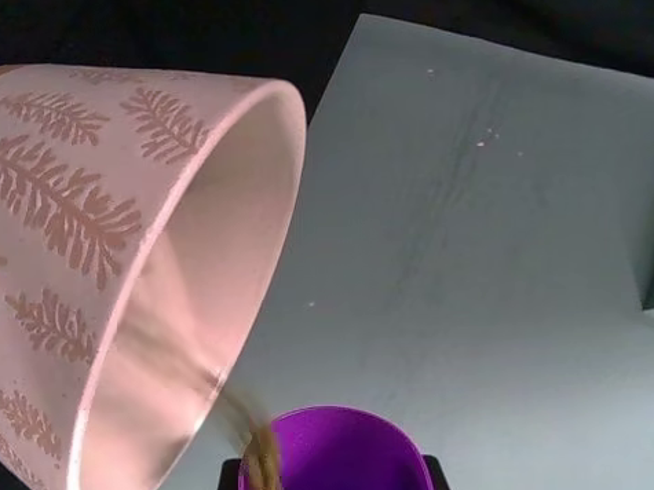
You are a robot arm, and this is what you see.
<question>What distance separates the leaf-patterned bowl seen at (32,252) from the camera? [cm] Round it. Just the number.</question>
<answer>10</answer>
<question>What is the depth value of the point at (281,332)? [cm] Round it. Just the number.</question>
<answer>77</answer>
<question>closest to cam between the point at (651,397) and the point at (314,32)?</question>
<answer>point at (314,32)</answer>
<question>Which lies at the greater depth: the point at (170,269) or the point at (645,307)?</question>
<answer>point at (645,307)</answer>
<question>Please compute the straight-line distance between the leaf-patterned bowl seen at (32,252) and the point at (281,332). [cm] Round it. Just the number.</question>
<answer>69</answer>
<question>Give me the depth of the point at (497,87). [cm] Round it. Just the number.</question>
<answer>86</answer>
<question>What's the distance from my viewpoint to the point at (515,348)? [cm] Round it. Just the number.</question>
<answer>76</answer>
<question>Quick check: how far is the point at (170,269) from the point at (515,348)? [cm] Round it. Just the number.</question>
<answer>65</answer>
